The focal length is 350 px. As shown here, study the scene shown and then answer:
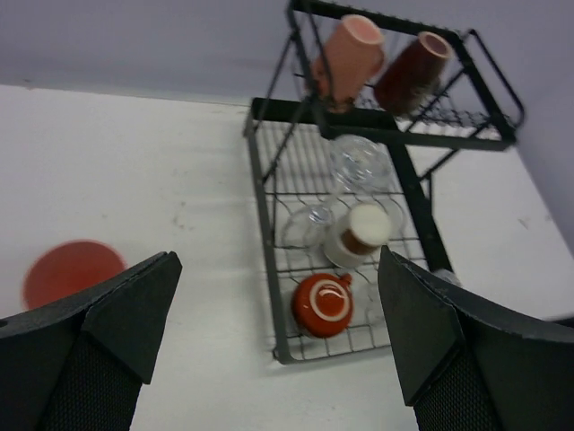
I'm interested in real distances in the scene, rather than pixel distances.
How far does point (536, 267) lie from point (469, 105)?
39.6 centimetres

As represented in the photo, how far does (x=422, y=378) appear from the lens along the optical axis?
0.325 ft

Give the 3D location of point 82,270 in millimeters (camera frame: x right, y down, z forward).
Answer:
(-220, 55, 362)

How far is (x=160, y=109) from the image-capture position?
58.3 centimetres

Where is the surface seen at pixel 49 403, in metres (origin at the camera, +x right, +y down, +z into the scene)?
(-0.050, 0.038, 0.071)

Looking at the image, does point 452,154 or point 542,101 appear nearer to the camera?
point 452,154

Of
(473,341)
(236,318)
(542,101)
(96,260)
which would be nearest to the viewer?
(473,341)

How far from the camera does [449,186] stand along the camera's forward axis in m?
0.721

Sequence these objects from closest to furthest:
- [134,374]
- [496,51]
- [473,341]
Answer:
[473,341], [134,374], [496,51]

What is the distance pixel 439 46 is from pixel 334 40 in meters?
0.132

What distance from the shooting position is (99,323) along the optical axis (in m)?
0.087

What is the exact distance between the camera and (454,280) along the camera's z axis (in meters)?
0.494

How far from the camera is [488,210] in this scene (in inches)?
28.55

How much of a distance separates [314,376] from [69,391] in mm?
436

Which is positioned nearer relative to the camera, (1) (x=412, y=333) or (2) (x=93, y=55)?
(1) (x=412, y=333)

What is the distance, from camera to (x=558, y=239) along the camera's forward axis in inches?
29.73

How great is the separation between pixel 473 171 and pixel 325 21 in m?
0.456

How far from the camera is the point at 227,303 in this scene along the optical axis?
0.476 m

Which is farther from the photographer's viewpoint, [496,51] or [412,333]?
[496,51]

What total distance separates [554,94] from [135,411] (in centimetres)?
104.1

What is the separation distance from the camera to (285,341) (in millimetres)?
411

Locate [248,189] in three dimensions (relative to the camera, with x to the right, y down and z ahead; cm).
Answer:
(-7.1, -4.7, 56.8)

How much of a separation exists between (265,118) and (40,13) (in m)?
0.342
